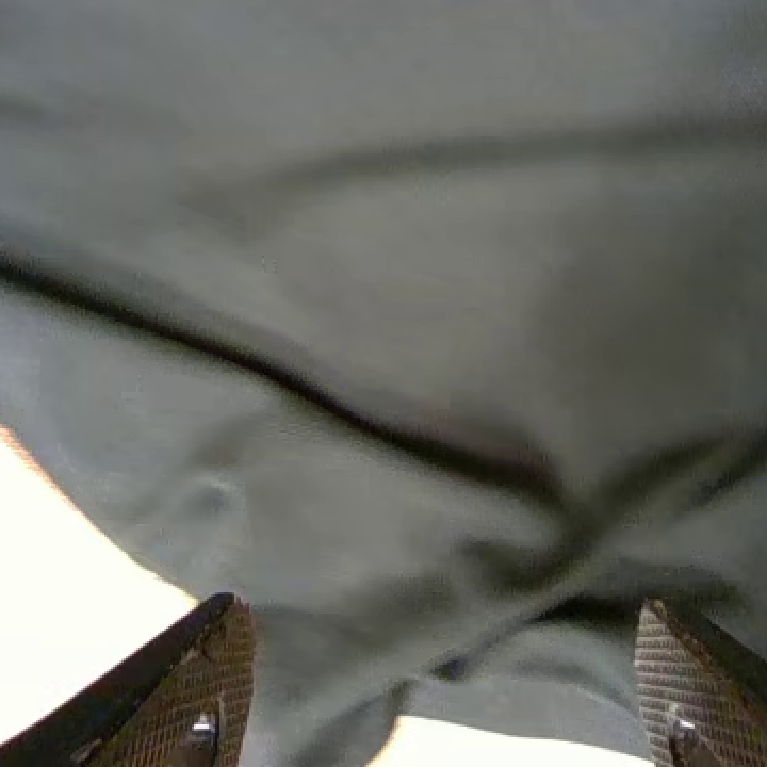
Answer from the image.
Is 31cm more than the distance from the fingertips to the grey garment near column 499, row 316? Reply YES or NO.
YES
